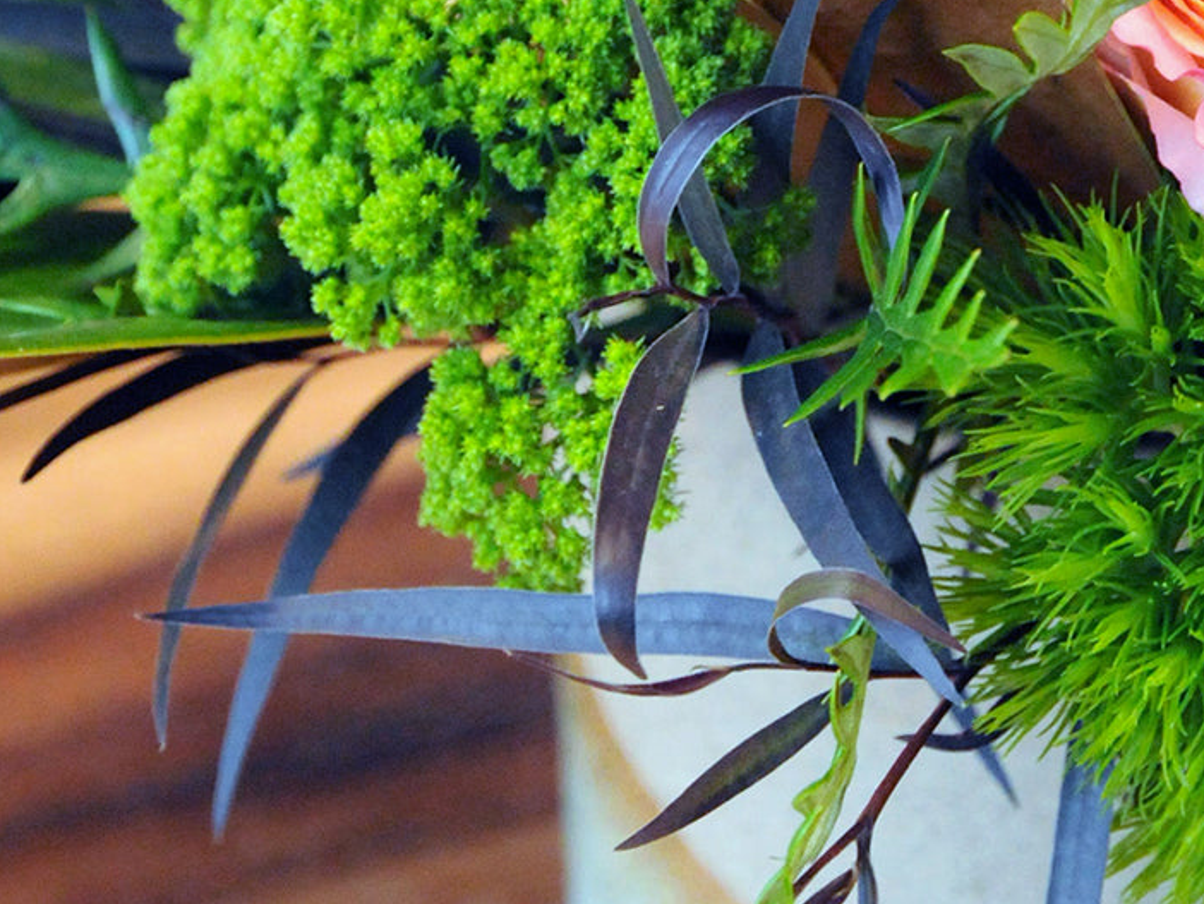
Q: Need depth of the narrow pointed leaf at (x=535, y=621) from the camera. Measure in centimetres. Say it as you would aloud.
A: Twenty-eight centimetres.
